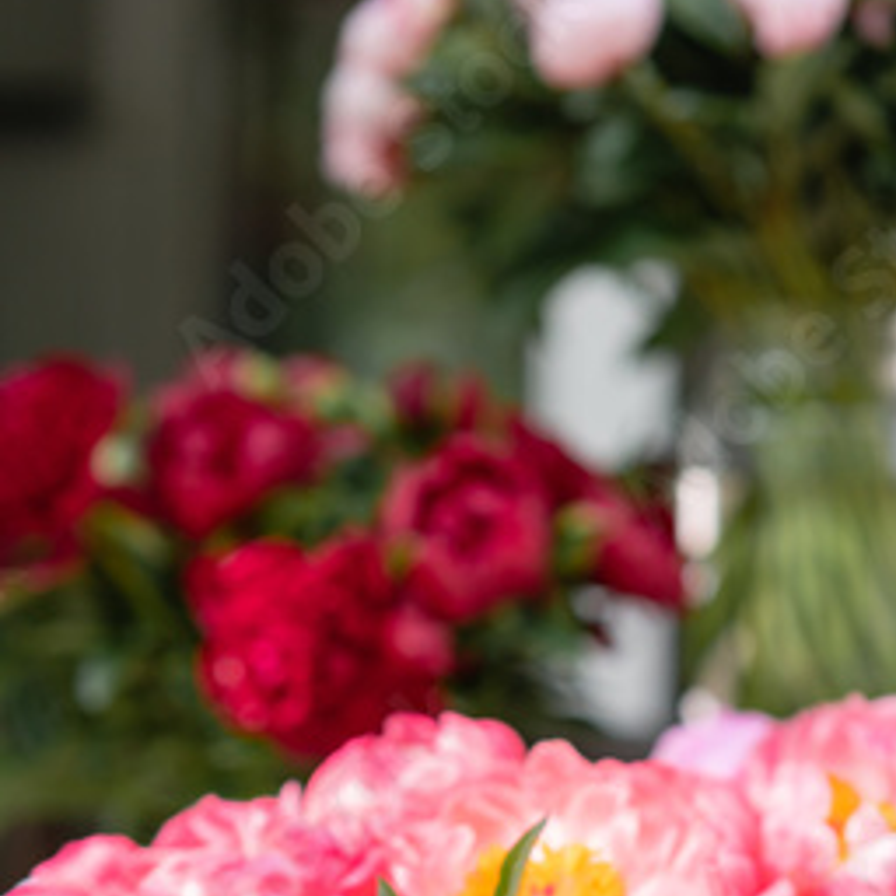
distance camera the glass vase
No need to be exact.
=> 7 ft
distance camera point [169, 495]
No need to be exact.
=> 6 ft
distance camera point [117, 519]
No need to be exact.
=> 6 ft
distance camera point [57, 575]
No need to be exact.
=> 6 ft
